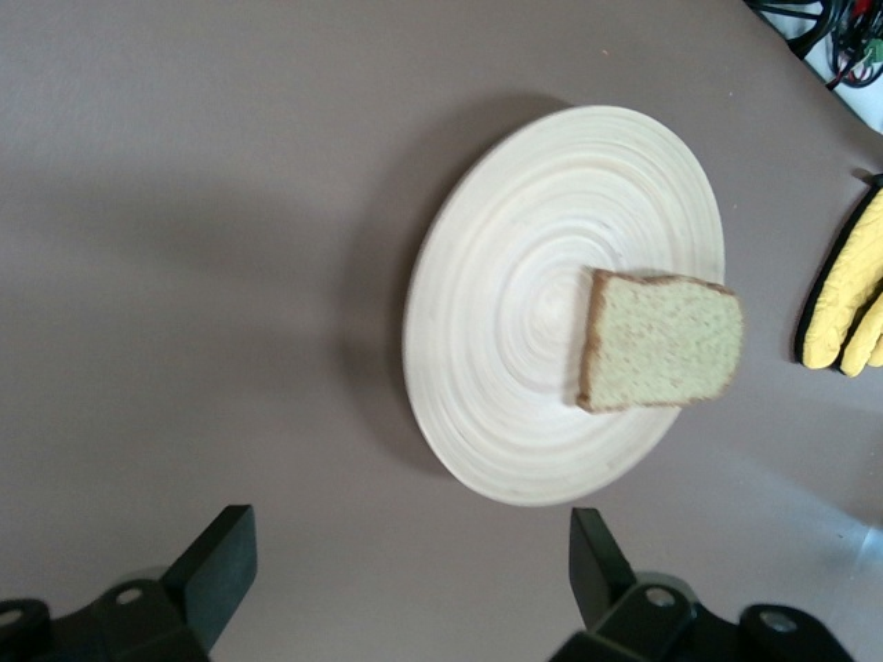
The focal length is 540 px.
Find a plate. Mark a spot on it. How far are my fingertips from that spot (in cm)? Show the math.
Where the fingertips would meet: pixel (412, 539), depth ≈ 16.4 cm
Plate: pixel (524, 317), depth ≈ 41.2 cm
Ahead = object depth − fingertip depth = 41.2 − 16.4 = 24.8 cm
Right of the fingertips ≈ 7.1 cm
Down from the fingertips ≈ -7.7 cm
Distance = √(ahead² + right² + down²) = √(24.8² + 7.1² + (-7.7)²) = 26.9 cm
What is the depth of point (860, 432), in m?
0.816
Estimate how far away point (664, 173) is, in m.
0.412
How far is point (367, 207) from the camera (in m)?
0.341
